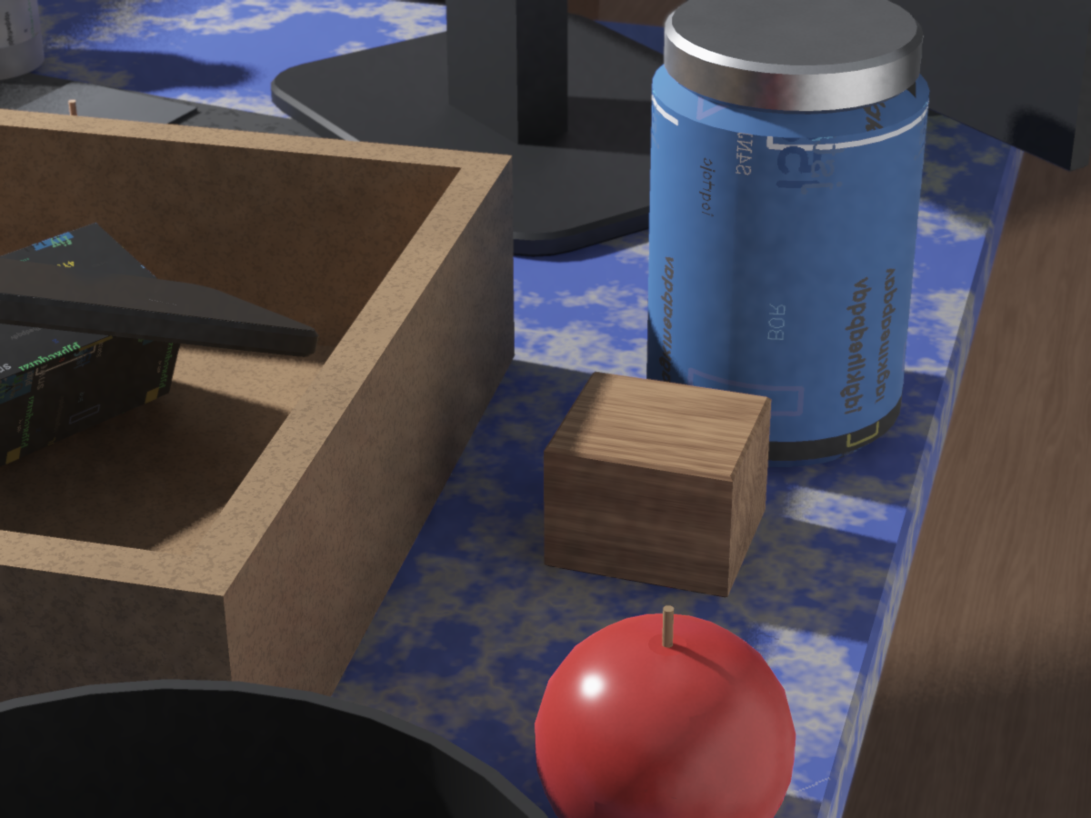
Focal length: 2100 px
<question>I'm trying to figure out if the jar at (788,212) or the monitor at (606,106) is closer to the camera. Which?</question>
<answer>the jar</answer>
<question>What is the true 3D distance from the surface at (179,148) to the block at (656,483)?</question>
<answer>22.1 cm</answer>
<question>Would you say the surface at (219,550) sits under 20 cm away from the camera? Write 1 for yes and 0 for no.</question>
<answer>0</answer>
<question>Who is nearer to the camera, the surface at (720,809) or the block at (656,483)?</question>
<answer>the surface at (720,809)</answer>
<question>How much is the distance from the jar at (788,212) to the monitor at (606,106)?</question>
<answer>30.4 cm</answer>
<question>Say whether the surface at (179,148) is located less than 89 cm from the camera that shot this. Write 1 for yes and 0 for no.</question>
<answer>1</answer>
